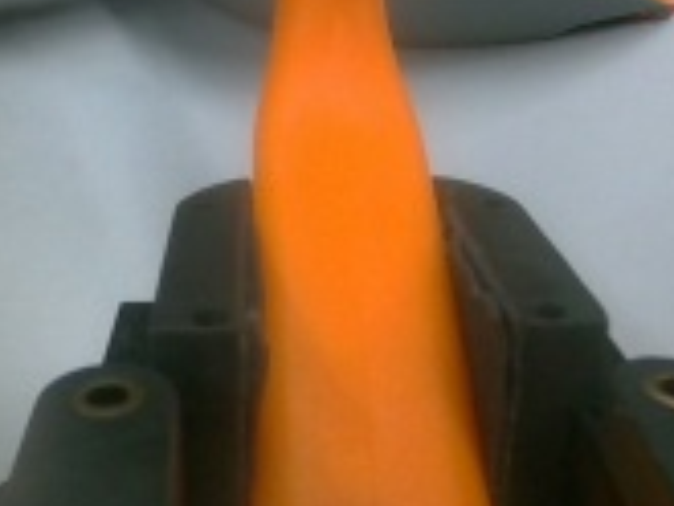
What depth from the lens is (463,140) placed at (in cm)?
22.8

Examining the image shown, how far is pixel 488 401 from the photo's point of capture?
0.261ft

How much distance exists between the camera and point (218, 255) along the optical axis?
0.286 ft

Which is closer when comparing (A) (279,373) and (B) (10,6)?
(A) (279,373)

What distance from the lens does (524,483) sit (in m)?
0.078

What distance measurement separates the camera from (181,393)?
0.075m

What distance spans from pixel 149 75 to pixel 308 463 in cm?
20.0

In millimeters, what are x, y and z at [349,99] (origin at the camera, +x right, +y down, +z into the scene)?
(1, -15, 89)

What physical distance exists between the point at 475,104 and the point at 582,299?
0.165 m

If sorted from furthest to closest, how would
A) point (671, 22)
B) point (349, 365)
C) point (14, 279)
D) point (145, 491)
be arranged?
point (671, 22) → point (14, 279) → point (349, 365) → point (145, 491)

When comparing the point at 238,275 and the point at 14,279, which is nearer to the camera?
the point at 238,275

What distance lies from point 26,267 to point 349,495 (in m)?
0.152

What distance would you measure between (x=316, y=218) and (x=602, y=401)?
3.1 cm

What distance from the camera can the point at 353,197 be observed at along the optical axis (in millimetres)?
87

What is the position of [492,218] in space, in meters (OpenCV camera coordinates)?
(0.016, -0.004, 0.094)

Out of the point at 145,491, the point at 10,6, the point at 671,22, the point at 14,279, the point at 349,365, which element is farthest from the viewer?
the point at 10,6

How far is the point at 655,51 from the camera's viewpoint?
0.817 ft

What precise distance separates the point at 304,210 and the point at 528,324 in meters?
0.025

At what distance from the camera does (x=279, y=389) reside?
8.0 centimetres

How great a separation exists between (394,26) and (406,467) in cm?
19.1

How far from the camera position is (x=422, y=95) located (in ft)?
0.793

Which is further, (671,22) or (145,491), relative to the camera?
(671,22)

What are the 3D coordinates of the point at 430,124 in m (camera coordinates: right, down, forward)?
(0.024, -0.034, 0.233)
